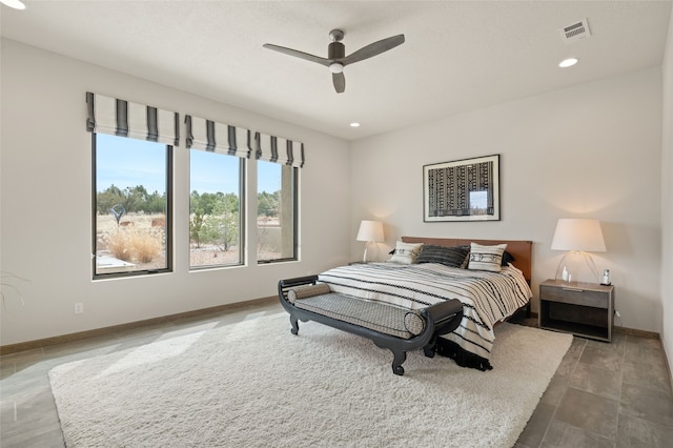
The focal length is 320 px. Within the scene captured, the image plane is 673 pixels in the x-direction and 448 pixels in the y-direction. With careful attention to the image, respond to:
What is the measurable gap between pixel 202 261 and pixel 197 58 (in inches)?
101

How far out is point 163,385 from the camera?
97.7 inches

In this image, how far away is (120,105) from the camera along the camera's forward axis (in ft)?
12.1

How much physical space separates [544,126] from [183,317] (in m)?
5.31

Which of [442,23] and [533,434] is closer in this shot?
[533,434]

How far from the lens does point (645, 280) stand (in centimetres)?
354

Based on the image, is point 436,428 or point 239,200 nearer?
point 436,428

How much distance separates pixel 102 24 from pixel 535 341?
510 centimetres

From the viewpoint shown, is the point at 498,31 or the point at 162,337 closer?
the point at 498,31

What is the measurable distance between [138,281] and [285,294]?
5.97 feet

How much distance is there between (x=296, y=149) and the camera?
555 cm

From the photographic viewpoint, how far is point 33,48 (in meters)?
3.21

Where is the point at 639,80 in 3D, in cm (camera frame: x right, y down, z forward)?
(334, -158, 358)

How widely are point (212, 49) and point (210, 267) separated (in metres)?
2.80

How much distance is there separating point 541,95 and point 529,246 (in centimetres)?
199

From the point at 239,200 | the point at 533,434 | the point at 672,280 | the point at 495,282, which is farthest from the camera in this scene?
the point at 239,200

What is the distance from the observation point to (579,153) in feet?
13.0

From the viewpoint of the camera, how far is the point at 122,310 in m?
3.77

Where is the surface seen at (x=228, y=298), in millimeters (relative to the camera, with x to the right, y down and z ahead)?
(-1569, 1079, 4730)

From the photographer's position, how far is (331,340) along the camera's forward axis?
338 centimetres

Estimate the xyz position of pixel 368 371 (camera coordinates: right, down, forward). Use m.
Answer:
(0.26, 1.22, 2.68)

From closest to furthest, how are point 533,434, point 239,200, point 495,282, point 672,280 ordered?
1. point 533,434
2. point 672,280
3. point 495,282
4. point 239,200

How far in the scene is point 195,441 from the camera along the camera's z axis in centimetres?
185
